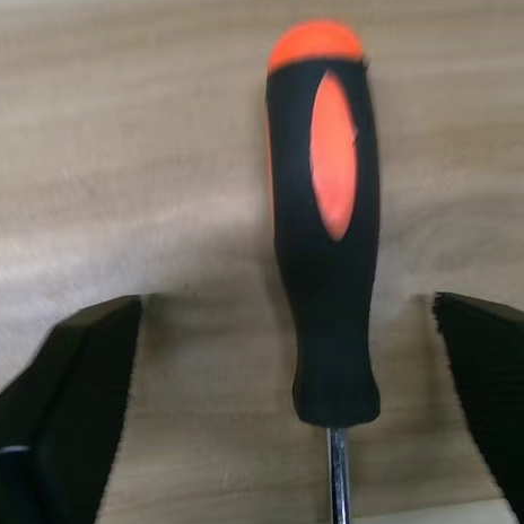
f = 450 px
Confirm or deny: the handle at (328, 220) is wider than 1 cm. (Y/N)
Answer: Y.
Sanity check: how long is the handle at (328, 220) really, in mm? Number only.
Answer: 86
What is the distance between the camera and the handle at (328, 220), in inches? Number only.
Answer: 3.6
